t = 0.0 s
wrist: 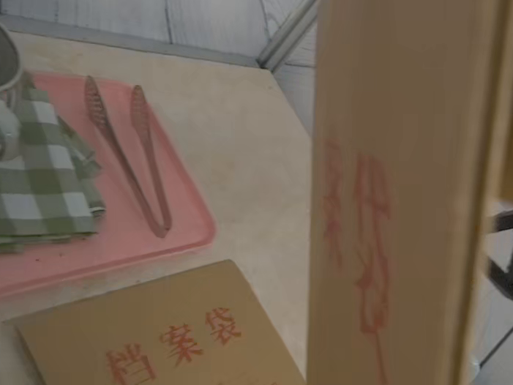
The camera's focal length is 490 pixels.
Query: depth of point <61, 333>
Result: 44 centimeters
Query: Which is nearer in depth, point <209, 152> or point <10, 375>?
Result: Point <10, 375>
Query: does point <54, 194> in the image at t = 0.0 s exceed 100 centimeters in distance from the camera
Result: No
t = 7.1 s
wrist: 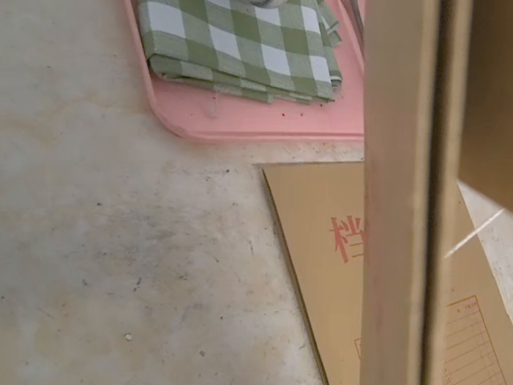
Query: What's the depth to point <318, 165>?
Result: 43 centimeters
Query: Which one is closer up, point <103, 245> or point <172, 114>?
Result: Point <103, 245>
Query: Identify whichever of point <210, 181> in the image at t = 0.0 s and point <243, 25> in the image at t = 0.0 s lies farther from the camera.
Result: Point <243, 25> in the image at t = 0.0 s
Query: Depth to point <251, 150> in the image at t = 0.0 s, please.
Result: 75 centimeters
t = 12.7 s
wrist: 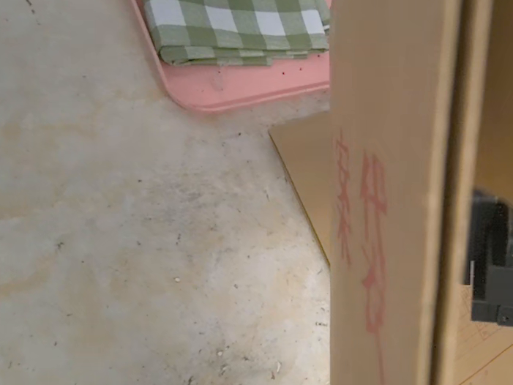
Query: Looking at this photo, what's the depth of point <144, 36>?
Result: 47 centimeters
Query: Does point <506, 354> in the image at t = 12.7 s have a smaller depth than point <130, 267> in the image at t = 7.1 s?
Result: No
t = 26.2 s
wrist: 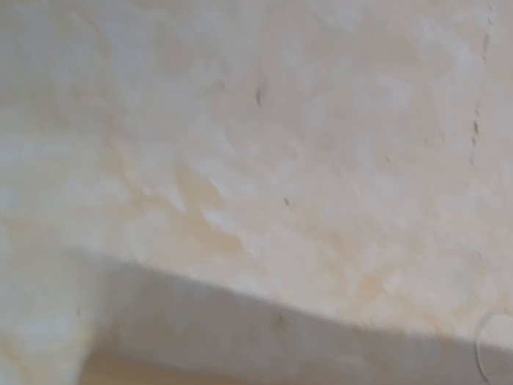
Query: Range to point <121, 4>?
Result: 26 centimeters
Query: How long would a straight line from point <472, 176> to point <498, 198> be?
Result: 2 centimeters
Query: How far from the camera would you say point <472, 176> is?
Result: 26 centimeters
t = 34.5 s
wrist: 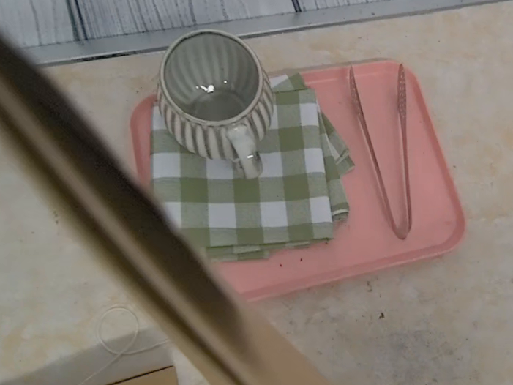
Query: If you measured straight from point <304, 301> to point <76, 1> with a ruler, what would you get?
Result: 35 centimeters
